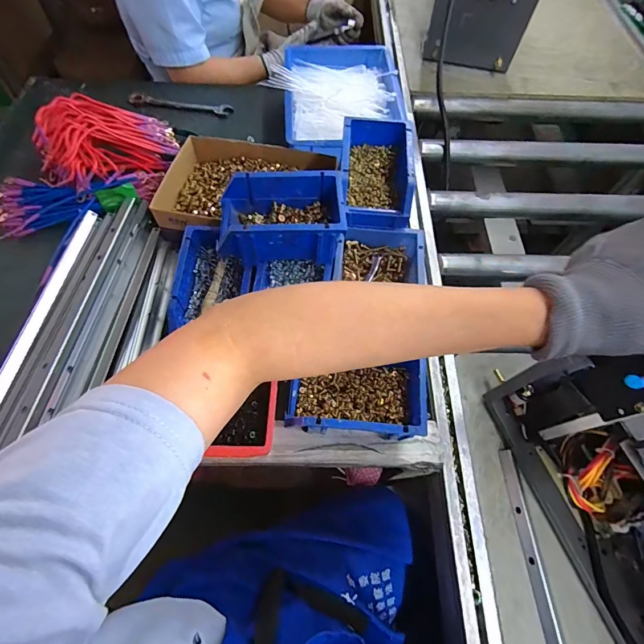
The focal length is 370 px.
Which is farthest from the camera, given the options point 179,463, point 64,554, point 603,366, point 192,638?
point 603,366

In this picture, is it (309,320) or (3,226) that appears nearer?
(309,320)

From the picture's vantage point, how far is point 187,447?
192 mm

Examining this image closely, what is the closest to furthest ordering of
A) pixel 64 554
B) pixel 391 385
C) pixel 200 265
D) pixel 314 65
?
pixel 64 554, pixel 391 385, pixel 200 265, pixel 314 65

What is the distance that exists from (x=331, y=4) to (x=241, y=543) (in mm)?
1165

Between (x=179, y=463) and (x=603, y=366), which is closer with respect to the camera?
(x=179, y=463)

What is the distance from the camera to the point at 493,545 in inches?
17.31

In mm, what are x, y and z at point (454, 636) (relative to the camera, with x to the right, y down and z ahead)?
(154, 364, 429)

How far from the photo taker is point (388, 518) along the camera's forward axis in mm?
535

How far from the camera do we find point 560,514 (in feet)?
1.477

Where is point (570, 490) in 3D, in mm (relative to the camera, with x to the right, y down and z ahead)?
(262, 177, 390)

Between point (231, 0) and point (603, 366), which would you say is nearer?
point (603, 366)

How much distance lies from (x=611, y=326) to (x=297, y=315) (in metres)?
0.180

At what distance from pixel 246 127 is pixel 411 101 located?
0.380 m

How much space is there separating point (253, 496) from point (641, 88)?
1285 mm

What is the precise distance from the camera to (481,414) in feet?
1.672

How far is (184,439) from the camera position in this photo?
0.626 feet

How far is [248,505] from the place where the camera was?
800 mm

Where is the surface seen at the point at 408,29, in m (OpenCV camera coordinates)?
(0.224, -0.754, 0.954)

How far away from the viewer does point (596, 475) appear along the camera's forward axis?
1.249 ft

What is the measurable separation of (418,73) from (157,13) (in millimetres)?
576

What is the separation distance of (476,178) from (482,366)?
69.4 cm

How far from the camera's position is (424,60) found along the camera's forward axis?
904 millimetres
